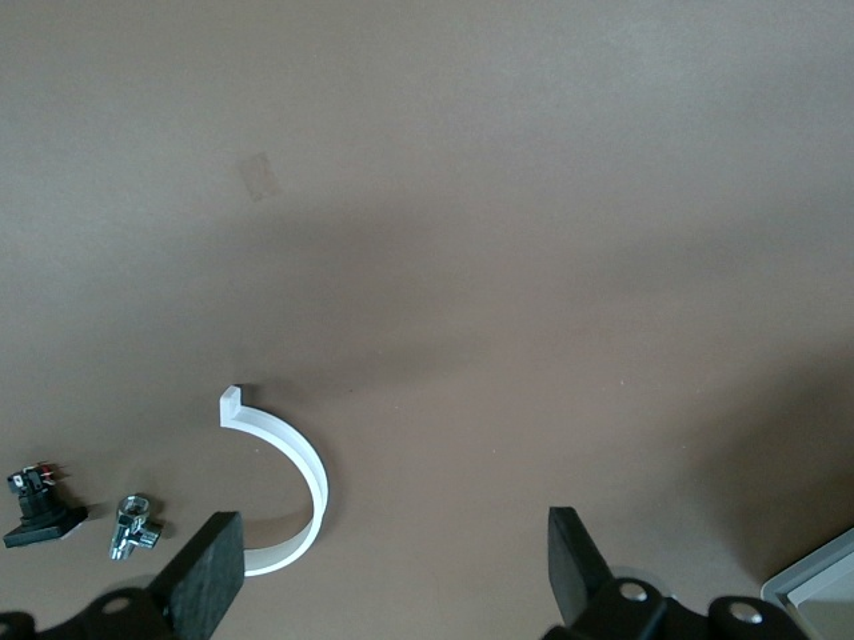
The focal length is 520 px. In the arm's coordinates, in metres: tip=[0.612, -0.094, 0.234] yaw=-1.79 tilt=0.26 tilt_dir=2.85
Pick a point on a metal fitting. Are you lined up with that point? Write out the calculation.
Metal fitting: at (135, 524)
Going straight down, the gripper lands at: (422, 301)
Gap right in the image ≈ -0.254 m
Gap up in the image ≈ -0.194 m
Image right, in the arm's axes = (cos(yaw), sin(yaw)) = (cos(-1.79), sin(-1.79)) = (-0.217, -0.976)
Image up, in the arm's axes = (-sin(yaw), cos(yaw)) = (0.976, -0.217)
Move = gap right × image right + gap up × image up = -0.254 × (-0.217, -0.976) + (-0.194) × (0.976, -0.217) = (-0.134, 0.290) m
New position = tip + move = (0.612, -0.094) + (-0.134, 0.290) = (0.478, 0.196) m
Distance to move = √((-0.134)² + 0.290²) = 0.319 m
Lined up (within 0.02 m)? 0.319 ≥ 0.02, so no
